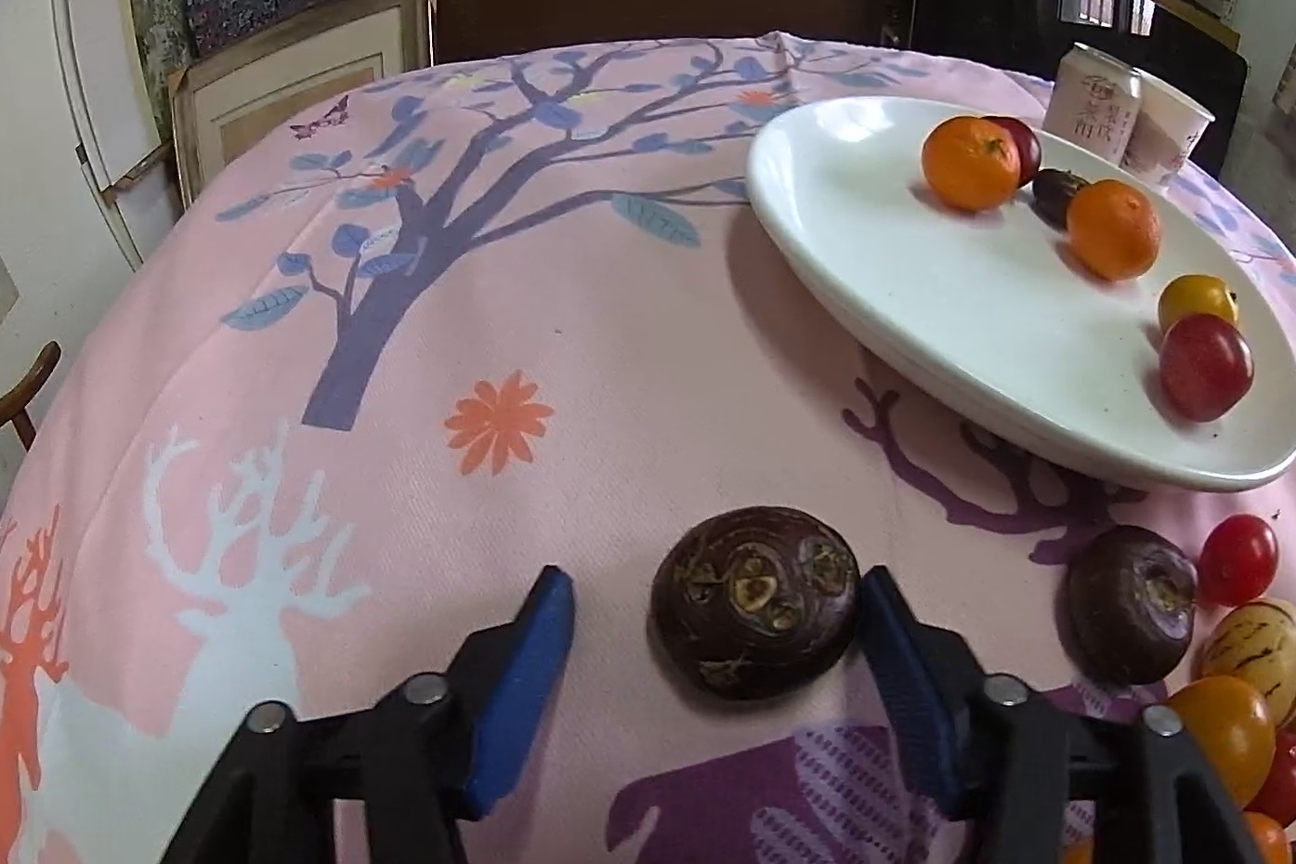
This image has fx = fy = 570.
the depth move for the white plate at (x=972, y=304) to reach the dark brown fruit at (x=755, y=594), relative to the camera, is closer
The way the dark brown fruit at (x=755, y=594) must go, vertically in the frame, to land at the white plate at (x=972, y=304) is up.
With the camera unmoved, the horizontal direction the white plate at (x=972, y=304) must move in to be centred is left.
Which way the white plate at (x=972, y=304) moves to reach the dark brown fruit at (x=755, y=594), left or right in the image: left.
